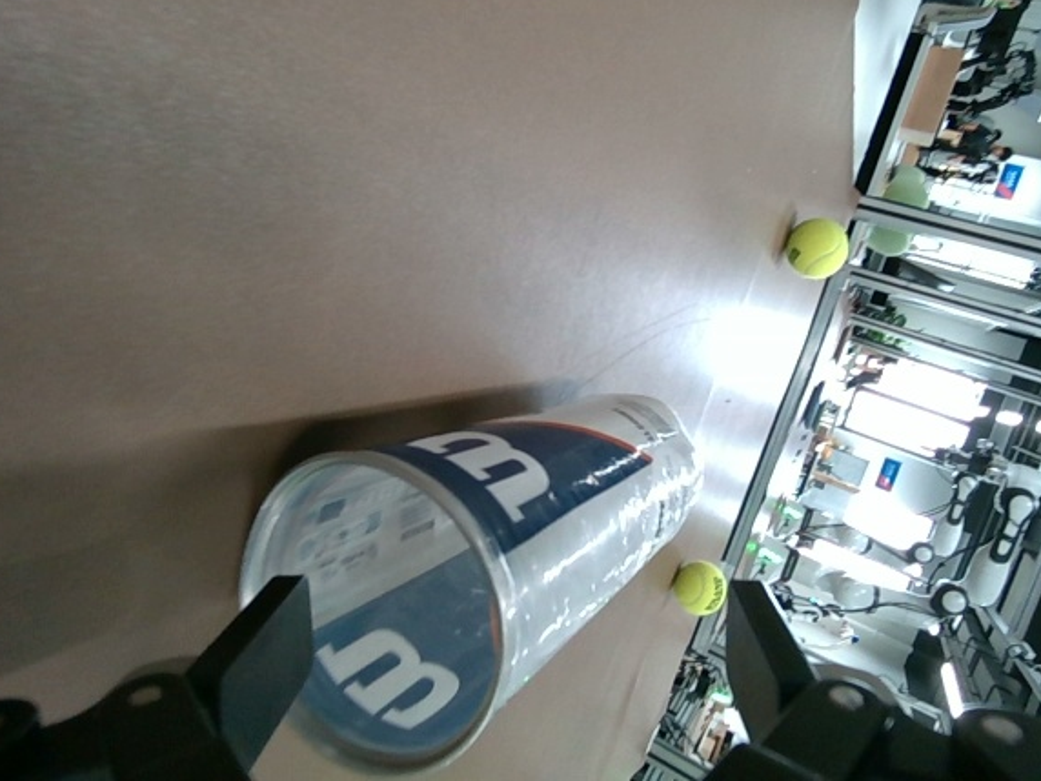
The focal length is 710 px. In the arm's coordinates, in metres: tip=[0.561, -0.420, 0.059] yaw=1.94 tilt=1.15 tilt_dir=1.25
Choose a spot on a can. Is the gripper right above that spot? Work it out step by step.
Can: pixel (519, 507)
Where the gripper would land: (518, 618)
Gap right in the picture ≈ 0.021 m
Gap up in the picture ≈ 0.010 m
Picture right, in the arm's axes = (cos(yaw), sin(yaw)) = (cos(1.94), sin(1.94)) = (-0.361, 0.933)
Picture up, in the arm's axes = (-sin(yaw), cos(yaw)) = (-0.933, -0.361)
Move = gap right × picture right + gap up × picture up = 0.021 × (-0.361, 0.933) + 0.010 × (-0.933, -0.361) = (-0.017, 0.016) m
Goal = tip + move = (0.561, -0.420) + (-0.017, 0.016) = (0.544, -0.404) m
Distance to move = √((-0.017)² + 0.016²) = 0.023 m
Lined up (within 0.02 m)? 0.023 ≥ 0.02, so no
